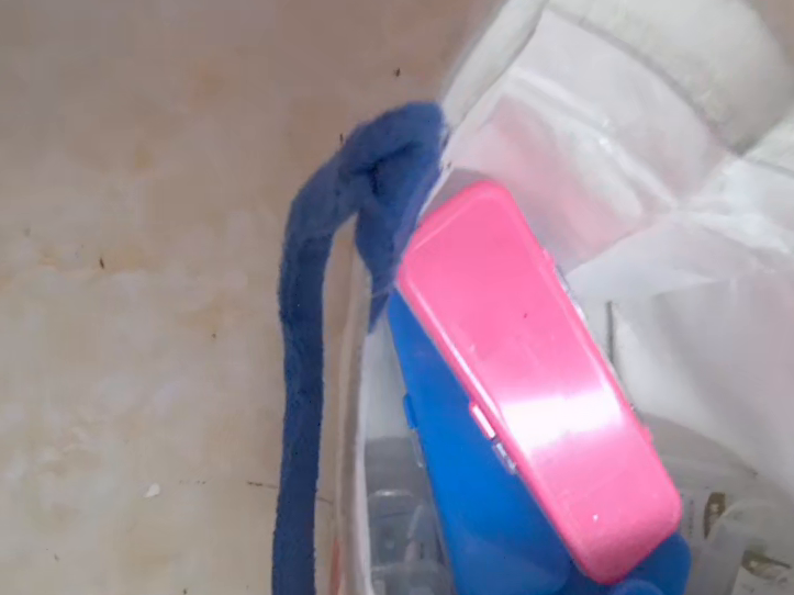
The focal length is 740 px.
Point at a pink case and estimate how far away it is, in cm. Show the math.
Pixel: (484, 293)
Endpoints: (479, 422), (600, 350)
Span in pixels = √((600 - 479)² + (422 - 350)²) = 141 px
Physical span ≈ 5.2 cm
Depth = focal length × physical span / span in pixels = 740 × 5.2 / 141 = 27.3 cm
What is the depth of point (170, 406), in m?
0.347
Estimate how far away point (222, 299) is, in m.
0.362
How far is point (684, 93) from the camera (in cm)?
16.2
